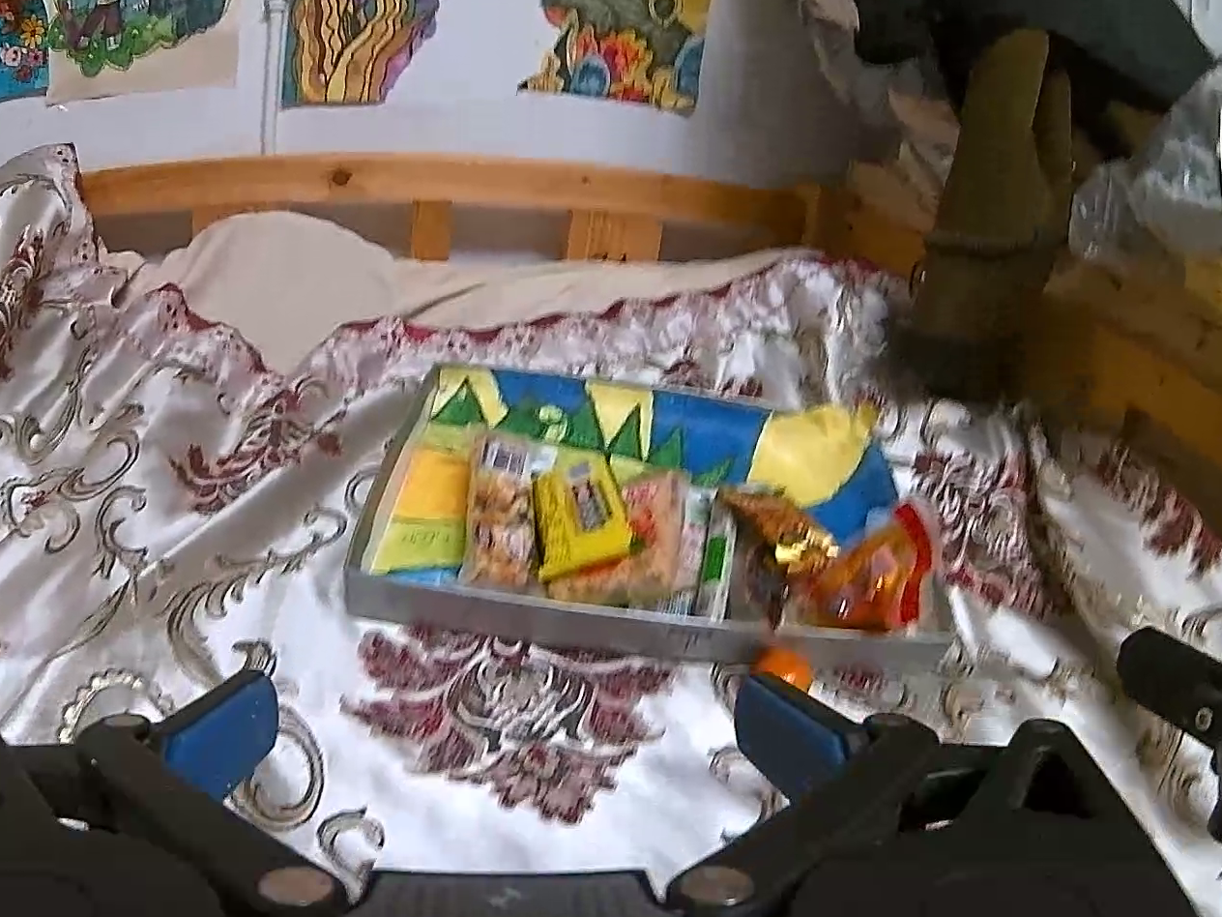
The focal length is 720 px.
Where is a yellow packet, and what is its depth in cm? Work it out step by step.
Pixel: (585, 528)
Edges: (538, 527), (623, 500)
Size in pixels = sqrt((623 - 538)**2 + (527 - 500)**2) = 89 px
Real size ~ 5.2 cm
Distance = focal length * real size / size in pixels = 720 * 5.2 / 89 = 42.1 cm
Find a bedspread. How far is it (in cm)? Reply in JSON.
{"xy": [31, 493], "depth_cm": 42.6}
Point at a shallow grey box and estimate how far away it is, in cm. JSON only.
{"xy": [541, 620], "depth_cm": 37.6}
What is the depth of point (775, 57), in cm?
79.0
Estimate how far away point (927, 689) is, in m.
0.35
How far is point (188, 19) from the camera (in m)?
0.66
